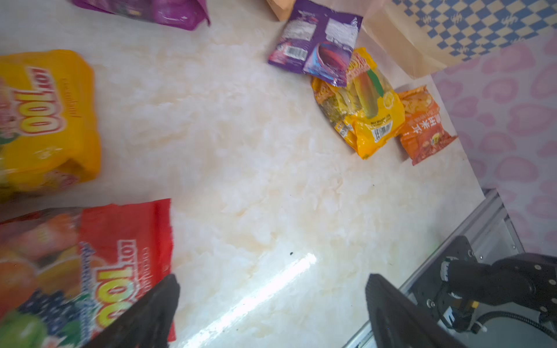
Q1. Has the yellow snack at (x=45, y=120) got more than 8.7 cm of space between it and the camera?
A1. yes

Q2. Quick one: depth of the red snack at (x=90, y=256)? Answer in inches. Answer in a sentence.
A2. The estimated depth of the red snack at (x=90, y=256) from the camera is 6.6 in.

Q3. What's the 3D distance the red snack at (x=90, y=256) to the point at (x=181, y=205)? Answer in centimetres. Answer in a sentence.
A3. Taking depth into account, the red snack at (x=90, y=256) and the point at (x=181, y=205) are 9.5 cm apart.

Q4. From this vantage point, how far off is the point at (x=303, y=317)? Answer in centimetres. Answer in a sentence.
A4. The estimated depth of the point at (x=303, y=317) from the camera is 27.5 cm.

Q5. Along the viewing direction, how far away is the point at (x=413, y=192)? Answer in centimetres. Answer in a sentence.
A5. The distance between the lens and the point at (x=413, y=192) is 40.7 cm.

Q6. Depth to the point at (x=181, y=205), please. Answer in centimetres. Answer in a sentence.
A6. The point at (x=181, y=205) appears at a camera distance of 24.8 cm.

